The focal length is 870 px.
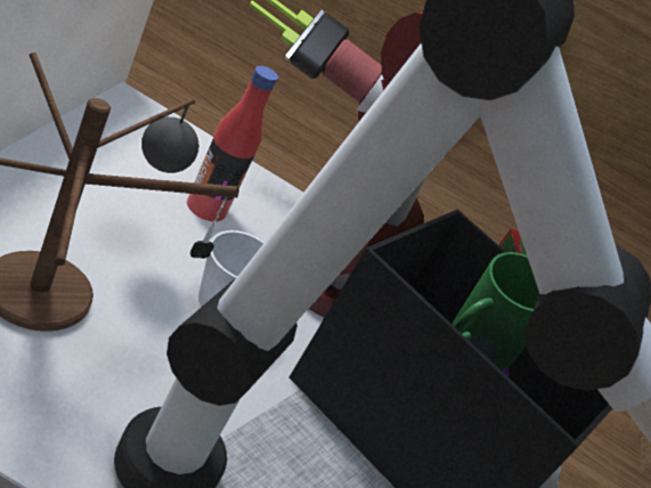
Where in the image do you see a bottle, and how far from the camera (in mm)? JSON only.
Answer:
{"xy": [234, 146], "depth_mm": 1150}

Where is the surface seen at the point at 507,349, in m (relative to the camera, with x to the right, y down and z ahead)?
(0.205, 0.119, 0.963)

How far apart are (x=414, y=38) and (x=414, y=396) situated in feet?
1.321

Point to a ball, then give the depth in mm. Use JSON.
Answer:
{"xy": [170, 145], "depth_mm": 1008}

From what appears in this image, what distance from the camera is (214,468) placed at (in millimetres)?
873

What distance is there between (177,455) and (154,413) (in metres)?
0.074

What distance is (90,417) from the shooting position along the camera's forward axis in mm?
902

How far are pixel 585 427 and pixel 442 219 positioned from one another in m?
0.309

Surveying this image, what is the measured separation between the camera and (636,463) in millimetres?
2244

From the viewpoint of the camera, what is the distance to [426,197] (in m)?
2.827

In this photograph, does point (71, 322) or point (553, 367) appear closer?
point (553, 367)

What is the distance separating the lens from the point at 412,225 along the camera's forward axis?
1.148 meters

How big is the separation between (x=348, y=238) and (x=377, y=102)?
10.7 centimetres

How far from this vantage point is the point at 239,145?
114.8 centimetres

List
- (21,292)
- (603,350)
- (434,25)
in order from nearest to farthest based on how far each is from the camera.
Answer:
(434,25) < (603,350) < (21,292)

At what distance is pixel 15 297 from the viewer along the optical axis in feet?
3.157

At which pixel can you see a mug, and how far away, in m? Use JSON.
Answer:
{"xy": [498, 312], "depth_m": 0.931}

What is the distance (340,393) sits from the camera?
1014 millimetres

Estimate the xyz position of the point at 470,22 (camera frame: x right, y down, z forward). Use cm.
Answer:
(8.9, -13.6, 53.0)

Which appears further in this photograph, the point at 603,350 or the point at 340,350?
the point at 340,350
